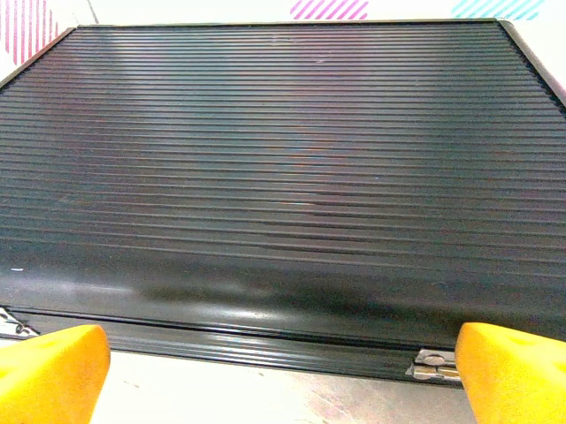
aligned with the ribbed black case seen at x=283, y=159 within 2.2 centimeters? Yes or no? no
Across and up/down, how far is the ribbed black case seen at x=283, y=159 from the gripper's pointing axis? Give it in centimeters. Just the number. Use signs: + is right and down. [0.1, -3.2]
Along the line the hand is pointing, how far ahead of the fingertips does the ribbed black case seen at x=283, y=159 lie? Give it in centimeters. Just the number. 6.1
